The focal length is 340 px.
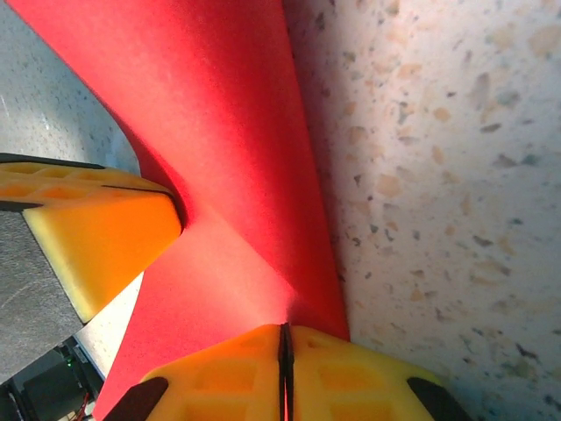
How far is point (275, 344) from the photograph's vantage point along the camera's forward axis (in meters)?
0.076

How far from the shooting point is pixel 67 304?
9.3cm

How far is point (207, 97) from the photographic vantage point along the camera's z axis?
6.4 centimetres

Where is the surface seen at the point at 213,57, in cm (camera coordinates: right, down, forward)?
(-1.2, -2.8, 6.1)

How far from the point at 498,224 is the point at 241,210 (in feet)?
0.155

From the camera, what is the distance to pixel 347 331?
0.077 m

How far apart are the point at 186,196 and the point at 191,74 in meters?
0.049

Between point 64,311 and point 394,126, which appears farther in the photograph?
point 64,311

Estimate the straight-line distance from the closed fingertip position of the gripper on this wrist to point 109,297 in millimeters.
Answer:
52

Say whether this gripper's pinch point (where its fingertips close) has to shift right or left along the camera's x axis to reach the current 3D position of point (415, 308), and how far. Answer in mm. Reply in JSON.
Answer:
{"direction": "right", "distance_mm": 23}

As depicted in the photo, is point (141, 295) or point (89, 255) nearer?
point (89, 255)

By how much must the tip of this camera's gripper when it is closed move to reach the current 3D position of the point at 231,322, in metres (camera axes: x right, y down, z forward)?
(-0.018, 0.001, 0.021)

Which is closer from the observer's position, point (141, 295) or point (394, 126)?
point (394, 126)

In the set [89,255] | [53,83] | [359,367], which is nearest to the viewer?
[359,367]

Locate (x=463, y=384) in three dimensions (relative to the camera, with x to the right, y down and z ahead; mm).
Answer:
(32, 30, 60)

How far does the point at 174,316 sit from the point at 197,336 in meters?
0.015

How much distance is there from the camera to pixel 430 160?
0.052 metres

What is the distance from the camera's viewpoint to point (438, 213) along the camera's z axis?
0.054 meters

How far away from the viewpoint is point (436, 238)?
0.055 metres

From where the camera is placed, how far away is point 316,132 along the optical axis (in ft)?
0.216

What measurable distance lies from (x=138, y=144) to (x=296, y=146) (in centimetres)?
7.5

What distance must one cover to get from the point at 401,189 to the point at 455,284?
18mm

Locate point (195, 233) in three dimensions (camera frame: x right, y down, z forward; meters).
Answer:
(-0.028, 0.006, 0.111)

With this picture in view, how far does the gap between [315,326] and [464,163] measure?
2.05 inches

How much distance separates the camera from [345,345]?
2.94 inches

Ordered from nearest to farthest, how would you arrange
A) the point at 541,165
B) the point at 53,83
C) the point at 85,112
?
1. the point at 541,165
2. the point at 85,112
3. the point at 53,83

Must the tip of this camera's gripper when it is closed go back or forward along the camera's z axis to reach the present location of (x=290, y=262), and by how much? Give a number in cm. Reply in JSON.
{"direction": "back", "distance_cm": 1.8}
